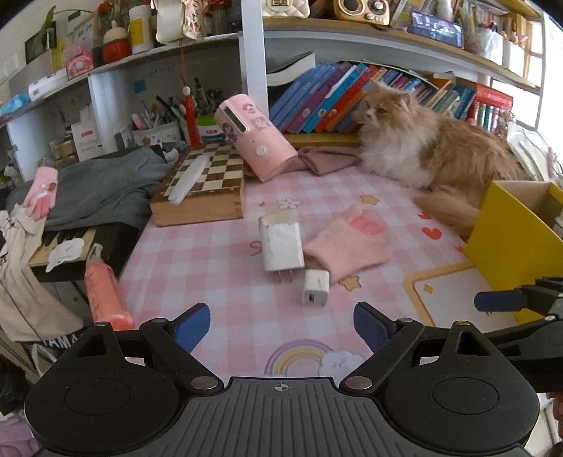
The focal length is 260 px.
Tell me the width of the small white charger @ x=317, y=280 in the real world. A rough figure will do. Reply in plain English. 25mm wide.
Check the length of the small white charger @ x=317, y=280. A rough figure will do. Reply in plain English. I make the small white charger @ x=317, y=280 about 38mm.
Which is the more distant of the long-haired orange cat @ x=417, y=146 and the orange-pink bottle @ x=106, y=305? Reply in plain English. The long-haired orange cat is further away.
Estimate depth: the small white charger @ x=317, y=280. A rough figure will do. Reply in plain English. I'd say 264mm.
